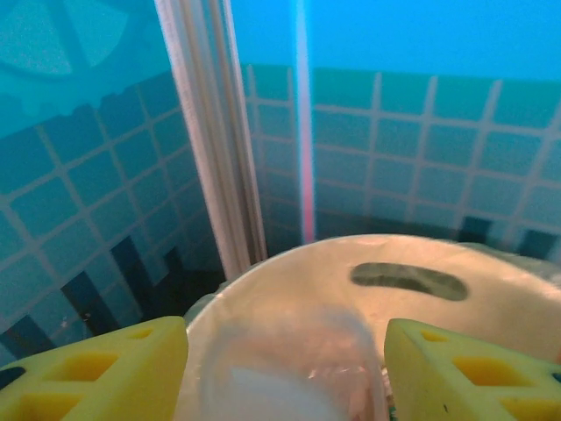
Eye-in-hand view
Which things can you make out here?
Yellow gripper fingers, pale tub, metal post, blue panels, grid pattern
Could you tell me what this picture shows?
Two yellow gripper fingers reach toward a pale rounded container with a slot in its side, with a metal post and blue, grid-patterned panels behind it.
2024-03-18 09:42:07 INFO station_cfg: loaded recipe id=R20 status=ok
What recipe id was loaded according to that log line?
The recipe id loaded was R20.
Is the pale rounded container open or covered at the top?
It looks open at the top.
Is the camera more than 0.15 metres away from the surface at [413, 383]? (yes/no)
No.
